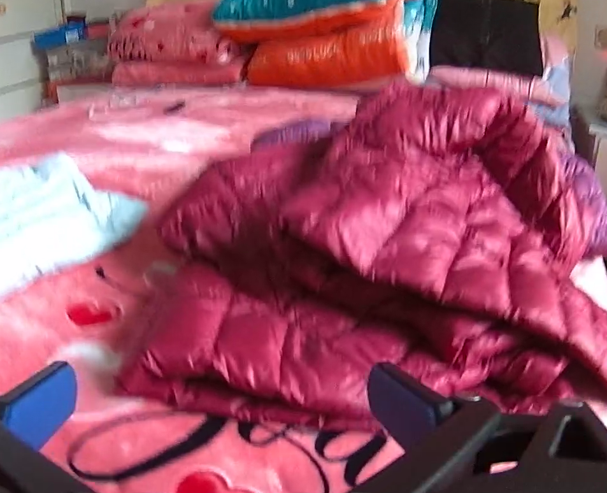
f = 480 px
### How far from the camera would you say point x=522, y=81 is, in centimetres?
125.0 centimetres

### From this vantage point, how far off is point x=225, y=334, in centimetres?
31.9 centimetres

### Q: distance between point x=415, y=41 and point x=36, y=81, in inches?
84.1 inches

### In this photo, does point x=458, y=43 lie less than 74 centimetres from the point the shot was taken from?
no

